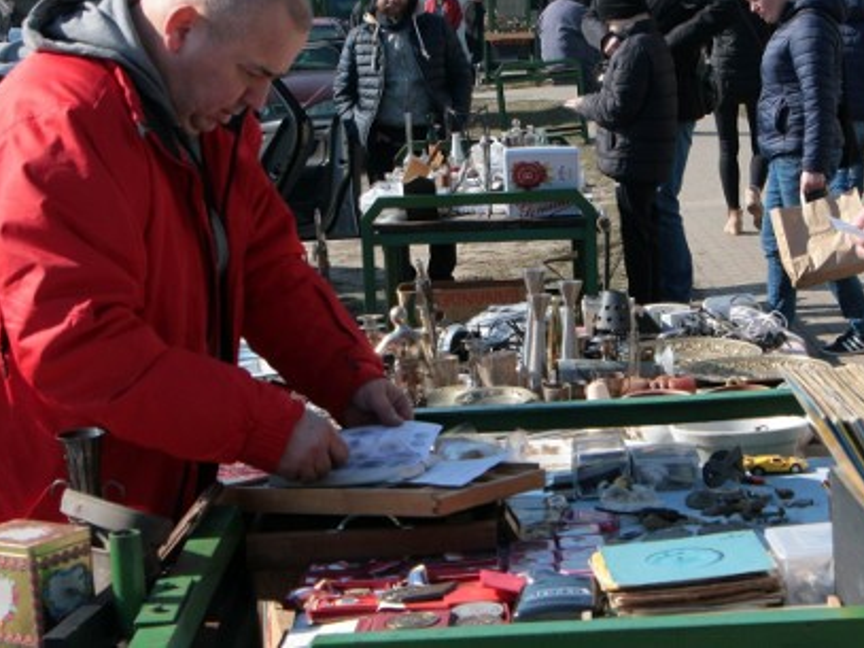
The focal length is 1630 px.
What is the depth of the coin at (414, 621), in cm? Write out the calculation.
Endpoints: (389, 621), (440, 618)
Physical size ≈ 7.4 cm
Size in pixels = sqrt((440 - 389)^2 + (621 - 618)^2) = 51 px
Distance = focal length * physical size / size in pixels = 1630 * 7.4 / 51 = 236.5 cm
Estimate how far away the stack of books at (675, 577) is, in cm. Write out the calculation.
Endpoints: (595, 580), (778, 566)
Physical size ≈ 26.2 cm
Size in pixels = sqrt((778 - 595)^2 + (580 - 566)^2) = 184 px
Distance = focal length * physical size / size in pixels = 1630 * 26.2 / 184 = 232.1 cm
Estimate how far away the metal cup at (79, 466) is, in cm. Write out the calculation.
Endpoints: (85, 427), (82, 493)
Physical size ≈ 9.4 cm
Size in pixels = sqrt((85 - 82)^2 + (493 - 427)^2) = 66 px
Distance = focal length * physical size / size in pixels = 1630 * 9.4 / 66 = 232.2 cm
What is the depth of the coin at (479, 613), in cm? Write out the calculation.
Endpoints: (451, 614), (507, 612)
Physical size ≈ 8.0 cm
Size in pixels = sqrt((507 - 451)^2 + (614 - 612)^2) = 56 px
Distance = focal length * physical size / size in pixels = 1630 * 8.0 / 56 = 232.9 cm
